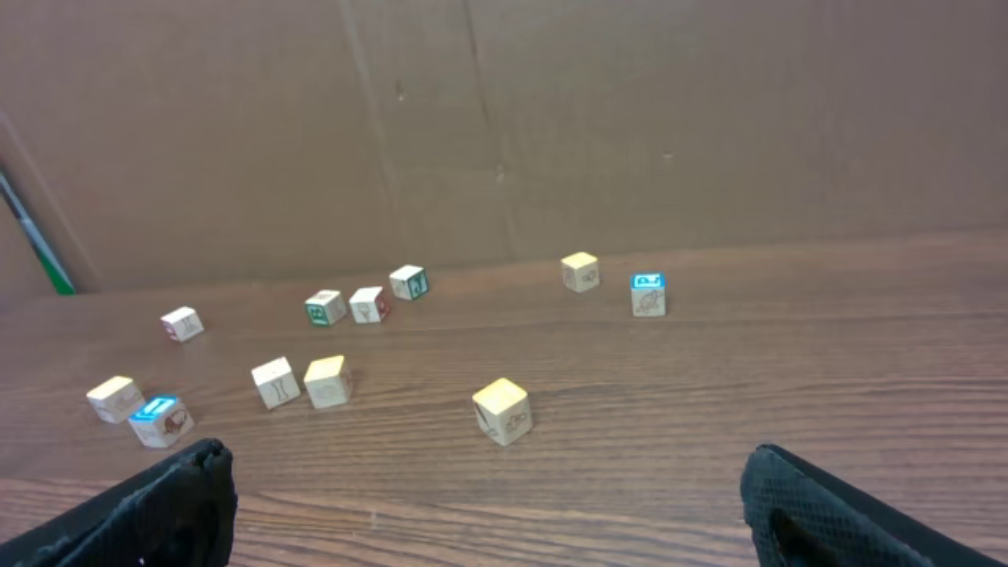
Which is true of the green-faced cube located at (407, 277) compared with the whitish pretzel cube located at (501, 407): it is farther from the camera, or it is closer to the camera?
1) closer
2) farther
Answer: 2) farther
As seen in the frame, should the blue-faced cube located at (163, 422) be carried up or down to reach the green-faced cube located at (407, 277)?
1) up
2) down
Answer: 1) up
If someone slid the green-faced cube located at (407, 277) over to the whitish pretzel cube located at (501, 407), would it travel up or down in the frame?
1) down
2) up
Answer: 1) down
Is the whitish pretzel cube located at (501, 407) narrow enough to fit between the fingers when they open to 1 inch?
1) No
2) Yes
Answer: 1) No
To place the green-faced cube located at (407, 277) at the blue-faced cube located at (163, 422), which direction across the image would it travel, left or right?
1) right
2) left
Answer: 2) left
